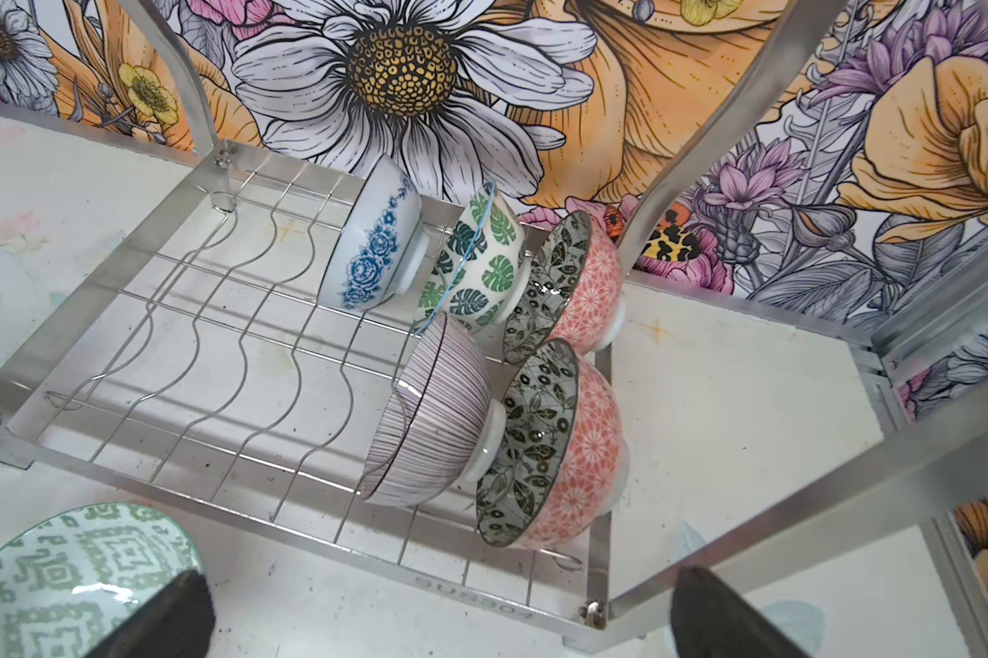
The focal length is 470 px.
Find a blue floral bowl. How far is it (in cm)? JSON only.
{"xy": [375, 245], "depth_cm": 31.5}
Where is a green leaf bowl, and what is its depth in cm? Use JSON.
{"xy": [475, 266], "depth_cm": 30.6}
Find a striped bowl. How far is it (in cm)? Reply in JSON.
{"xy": [439, 419], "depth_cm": 23.4}
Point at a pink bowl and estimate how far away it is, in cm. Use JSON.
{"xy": [570, 477], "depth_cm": 22.1}
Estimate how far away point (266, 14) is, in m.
0.42
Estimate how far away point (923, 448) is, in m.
0.11
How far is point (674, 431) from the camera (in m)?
0.39
